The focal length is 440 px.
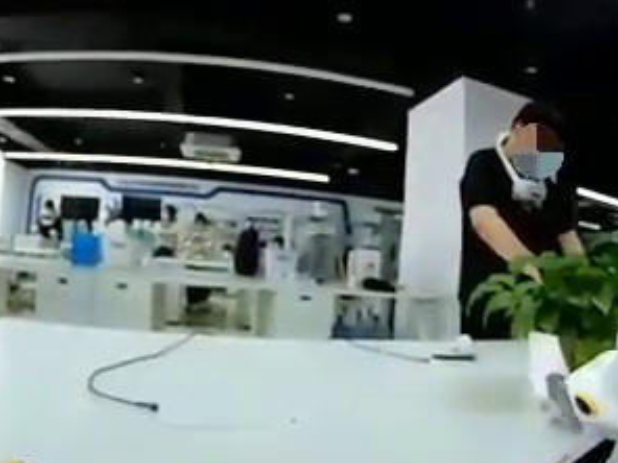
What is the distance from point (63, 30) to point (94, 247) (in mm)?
1765

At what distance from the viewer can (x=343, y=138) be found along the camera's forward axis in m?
5.045

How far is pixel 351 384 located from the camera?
794 mm

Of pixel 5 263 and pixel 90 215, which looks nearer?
pixel 5 263

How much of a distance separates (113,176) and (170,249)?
138.6 centimetres

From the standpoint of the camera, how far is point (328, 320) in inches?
113.20

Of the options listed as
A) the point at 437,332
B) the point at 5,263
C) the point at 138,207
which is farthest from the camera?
the point at 138,207

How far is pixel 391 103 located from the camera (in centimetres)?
449.1

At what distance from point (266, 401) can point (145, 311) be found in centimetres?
208.6

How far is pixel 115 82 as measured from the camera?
13.108 ft

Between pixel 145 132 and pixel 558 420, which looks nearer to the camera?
pixel 558 420

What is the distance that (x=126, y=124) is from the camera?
15.736ft

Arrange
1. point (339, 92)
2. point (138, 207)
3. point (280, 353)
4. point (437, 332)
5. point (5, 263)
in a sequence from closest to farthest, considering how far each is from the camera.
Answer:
point (280, 353)
point (5, 263)
point (437, 332)
point (339, 92)
point (138, 207)

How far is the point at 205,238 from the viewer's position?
14.800 ft

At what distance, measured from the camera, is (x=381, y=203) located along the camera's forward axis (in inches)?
201.82

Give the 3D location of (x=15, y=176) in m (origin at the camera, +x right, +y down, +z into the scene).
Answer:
(-3.774, -0.771, 4.785)

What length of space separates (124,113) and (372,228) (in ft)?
10.490

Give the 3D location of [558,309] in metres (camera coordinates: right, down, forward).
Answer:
(0.434, 0.129, 0.670)

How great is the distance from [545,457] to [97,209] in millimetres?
5278

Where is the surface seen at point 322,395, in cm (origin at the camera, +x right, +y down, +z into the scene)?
(2.6, 28.2, 72.7)

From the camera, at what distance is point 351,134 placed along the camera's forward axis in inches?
201.76

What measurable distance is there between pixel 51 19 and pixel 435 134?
3279 millimetres

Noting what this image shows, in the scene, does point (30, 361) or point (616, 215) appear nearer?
point (30, 361)
